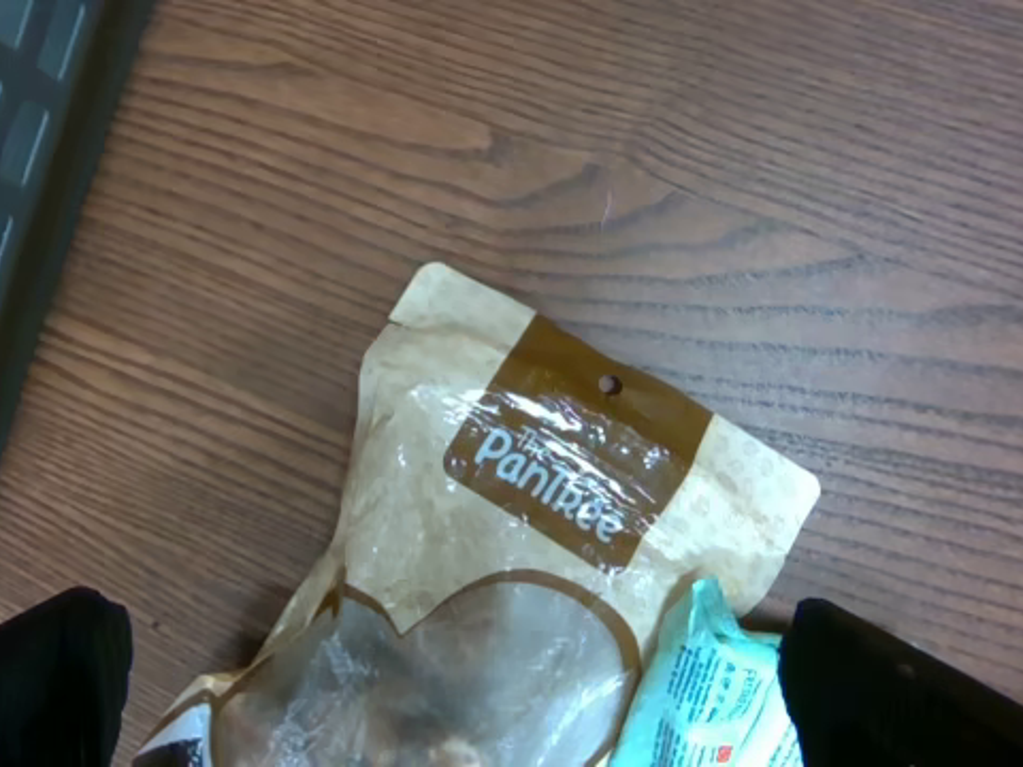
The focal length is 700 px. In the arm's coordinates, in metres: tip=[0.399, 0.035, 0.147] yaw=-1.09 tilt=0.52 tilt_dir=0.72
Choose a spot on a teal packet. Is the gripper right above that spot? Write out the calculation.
Teal packet: at (708, 716)
Spot straight below the gripper: (497, 508)
Offset right in the picture ≈ 0.064 m
Offset up in the picture ≈ -0.059 m
Picture right, in the arm's axes = (cos(yaw), sin(yaw)) = (cos(-1.09), sin(-1.09)) = (0.462, -0.887)
Picture up, in the arm's axes = (-sin(yaw), cos(yaw)) = (0.887, 0.462)
Move = offset right * picture right + offset up * picture up = 0.064 * (0.462, -0.887) + (-0.059) * (0.887, 0.462) = (-0.023, -0.084) m
New position = tip + move = (0.399, 0.035) + (-0.023, -0.084) = (0.376, -0.049) m
Length of the move = sqrt((-0.023)^2 + (-0.084)^2) = 0.087 m
Lined up (within 0.02 m)? 0.087 >= 0.02, so no
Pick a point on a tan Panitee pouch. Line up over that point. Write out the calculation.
Tan Panitee pouch: at (557, 491)
Spot straight below the gripper: (497, 508)
Offset right in the picture ≈ 0.018 m
Offset up in the picture ≈ 0.005 m
Picture right, in the arm's axes = (cos(yaw), sin(yaw)) = (cos(-1.09), sin(-1.09)) = (0.462, -0.887)
Picture up, in the arm's axes = (-sin(yaw), cos(yaw)) = (0.887, 0.462)
Move = offset right * picture right + offset up * picture up = 0.018 * (0.462, -0.887) + 0.005 * (0.887, 0.462) = (0.013, -0.014) m
New position = tip + move = (0.399, 0.035) + (0.013, -0.014) = (0.412, 0.021) m
Length of the move = sqrt(0.013^2 + (-0.014)^2) = 0.019 m
Lined up before the move (within 0.02 m)? 0.019 < 0.02, so yes
